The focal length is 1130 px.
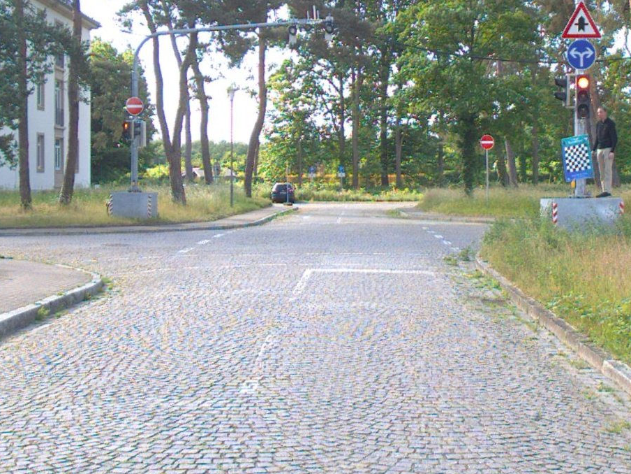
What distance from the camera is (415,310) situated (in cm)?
1364

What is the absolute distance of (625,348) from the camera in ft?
33.3

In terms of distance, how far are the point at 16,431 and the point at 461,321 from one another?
6.48 metres

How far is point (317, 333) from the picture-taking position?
11.5 meters

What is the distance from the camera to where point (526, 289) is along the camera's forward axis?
15.9 meters

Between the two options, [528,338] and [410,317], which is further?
[410,317]

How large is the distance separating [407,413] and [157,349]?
3.63 metres

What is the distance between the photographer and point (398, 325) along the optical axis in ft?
40.2

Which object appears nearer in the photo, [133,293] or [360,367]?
[360,367]

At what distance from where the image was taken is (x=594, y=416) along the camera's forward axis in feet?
25.6

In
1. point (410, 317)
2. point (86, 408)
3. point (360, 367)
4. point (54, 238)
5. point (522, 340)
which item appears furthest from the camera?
point (54, 238)

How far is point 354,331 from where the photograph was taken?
38.9 feet

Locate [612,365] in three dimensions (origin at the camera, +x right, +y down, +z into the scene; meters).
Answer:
(2.60, 1.07, 9.80)

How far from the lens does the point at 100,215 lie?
44264 mm

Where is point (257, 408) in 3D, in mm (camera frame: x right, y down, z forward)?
(-390, 1114, 7806)

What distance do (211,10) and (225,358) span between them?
33059mm

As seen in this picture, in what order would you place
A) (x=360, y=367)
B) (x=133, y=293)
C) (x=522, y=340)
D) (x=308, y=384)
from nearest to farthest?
(x=308, y=384) < (x=360, y=367) < (x=522, y=340) < (x=133, y=293)

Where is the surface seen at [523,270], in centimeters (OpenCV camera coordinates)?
(321, 50, 1732)

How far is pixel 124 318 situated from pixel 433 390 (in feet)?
19.2

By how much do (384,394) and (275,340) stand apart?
8.74 feet

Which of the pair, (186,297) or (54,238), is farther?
(54,238)

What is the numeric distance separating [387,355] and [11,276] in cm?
1041

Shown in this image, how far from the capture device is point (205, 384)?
869 cm
